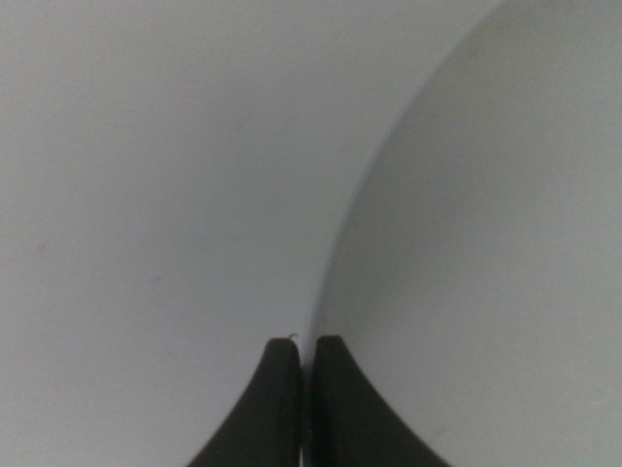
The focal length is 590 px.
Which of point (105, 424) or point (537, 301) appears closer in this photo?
point (537, 301)

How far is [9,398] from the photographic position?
0.602 feet

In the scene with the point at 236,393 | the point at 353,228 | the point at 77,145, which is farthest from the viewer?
the point at 236,393

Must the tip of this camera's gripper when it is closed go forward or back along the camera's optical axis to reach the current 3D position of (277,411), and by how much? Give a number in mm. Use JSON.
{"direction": "back", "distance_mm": 32}

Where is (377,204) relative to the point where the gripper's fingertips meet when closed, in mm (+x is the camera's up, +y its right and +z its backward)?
(39, 19, -35)

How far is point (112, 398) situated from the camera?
7.47 inches

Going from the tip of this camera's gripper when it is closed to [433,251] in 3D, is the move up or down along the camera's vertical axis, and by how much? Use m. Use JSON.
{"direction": "up", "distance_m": 0.027}

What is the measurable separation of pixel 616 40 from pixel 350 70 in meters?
0.07

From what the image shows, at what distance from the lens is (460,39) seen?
0.19 meters

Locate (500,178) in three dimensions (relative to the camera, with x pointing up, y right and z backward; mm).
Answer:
(15, 51, -160)

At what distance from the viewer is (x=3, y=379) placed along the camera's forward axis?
0.18 metres

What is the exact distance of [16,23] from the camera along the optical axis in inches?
6.56

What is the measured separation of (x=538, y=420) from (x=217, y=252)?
0.348ft

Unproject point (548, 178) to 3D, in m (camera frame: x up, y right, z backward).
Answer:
(0.015, 0.064, -0.162)

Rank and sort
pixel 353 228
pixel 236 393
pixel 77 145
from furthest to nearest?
1. pixel 236 393
2. pixel 77 145
3. pixel 353 228

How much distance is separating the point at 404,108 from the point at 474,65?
0.118 ft

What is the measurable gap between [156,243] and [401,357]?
8.3 cm

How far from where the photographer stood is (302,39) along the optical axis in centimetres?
18.2

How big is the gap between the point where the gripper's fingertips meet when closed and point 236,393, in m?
0.08

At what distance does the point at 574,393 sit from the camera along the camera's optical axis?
17.1cm

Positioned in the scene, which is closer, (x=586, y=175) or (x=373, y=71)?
(x=586, y=175)

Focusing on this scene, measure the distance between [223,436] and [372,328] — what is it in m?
0.08

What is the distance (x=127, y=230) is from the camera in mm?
182

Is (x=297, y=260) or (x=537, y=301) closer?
(x=537, y=301)

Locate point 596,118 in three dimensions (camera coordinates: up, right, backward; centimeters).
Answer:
(3.1, 7.7, -16.2)

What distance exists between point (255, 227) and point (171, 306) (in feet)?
0.12

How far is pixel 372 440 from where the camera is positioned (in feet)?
0.26
